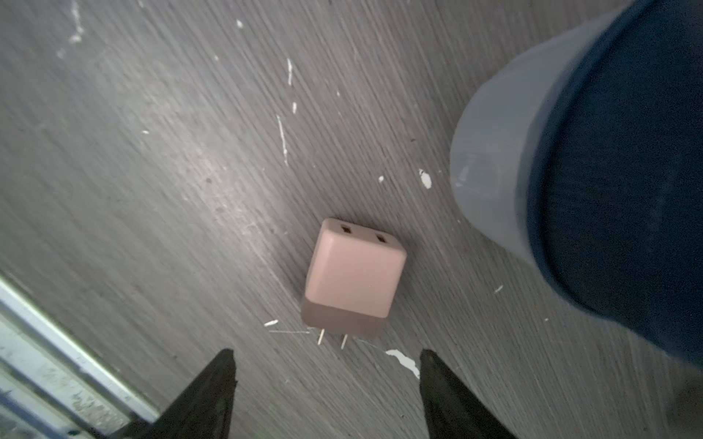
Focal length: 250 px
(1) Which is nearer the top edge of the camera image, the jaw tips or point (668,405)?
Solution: The jaw tips.
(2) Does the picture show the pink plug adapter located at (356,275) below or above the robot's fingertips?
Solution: Above.
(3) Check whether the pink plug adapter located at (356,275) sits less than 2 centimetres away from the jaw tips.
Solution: Nope.
